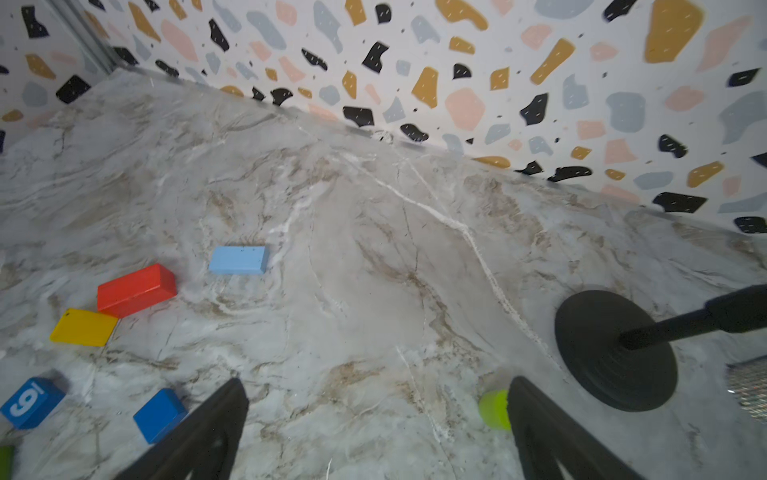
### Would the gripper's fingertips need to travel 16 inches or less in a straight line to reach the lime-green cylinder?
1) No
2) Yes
2

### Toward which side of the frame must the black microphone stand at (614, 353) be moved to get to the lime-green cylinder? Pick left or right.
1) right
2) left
2

